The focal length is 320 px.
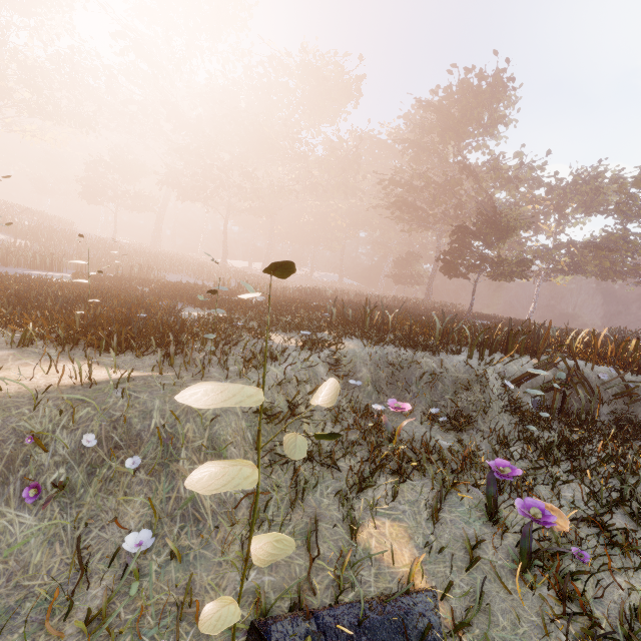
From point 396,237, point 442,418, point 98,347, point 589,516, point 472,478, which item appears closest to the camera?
point 589,516

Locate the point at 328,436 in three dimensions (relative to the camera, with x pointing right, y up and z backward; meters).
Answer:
(0.04, -0.65, -1.80)

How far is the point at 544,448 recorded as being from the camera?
5480 millimetres

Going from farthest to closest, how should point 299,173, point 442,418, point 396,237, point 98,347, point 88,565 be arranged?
point 396,237 > point 299,173 > point 442,418 > point 98,347 > point 88,565

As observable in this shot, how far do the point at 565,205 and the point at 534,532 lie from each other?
46.3 m

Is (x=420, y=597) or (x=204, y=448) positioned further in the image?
(x=204, y=448)

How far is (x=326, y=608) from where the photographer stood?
2311 mm

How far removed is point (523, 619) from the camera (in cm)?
264

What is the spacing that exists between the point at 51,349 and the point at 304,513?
4.36 meters

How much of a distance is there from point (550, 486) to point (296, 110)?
172 feet

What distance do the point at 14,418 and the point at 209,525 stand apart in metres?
2.04

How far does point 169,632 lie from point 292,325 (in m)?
7.21

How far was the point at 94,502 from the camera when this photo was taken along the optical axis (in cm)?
284

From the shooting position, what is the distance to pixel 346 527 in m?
3.40

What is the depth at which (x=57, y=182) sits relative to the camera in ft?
198

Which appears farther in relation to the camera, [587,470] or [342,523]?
[587,470]

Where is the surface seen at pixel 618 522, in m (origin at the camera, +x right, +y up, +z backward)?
(3.78, -2.56, -4.07)

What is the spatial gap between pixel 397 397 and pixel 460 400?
1371 mm

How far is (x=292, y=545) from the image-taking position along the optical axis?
78.9 inches

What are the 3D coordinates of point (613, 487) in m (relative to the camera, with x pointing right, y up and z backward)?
(4.03, -2.29, -4.41)

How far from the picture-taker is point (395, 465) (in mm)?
4734

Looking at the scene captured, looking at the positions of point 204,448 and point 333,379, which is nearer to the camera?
point 333,379

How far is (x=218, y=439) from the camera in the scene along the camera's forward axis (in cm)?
351
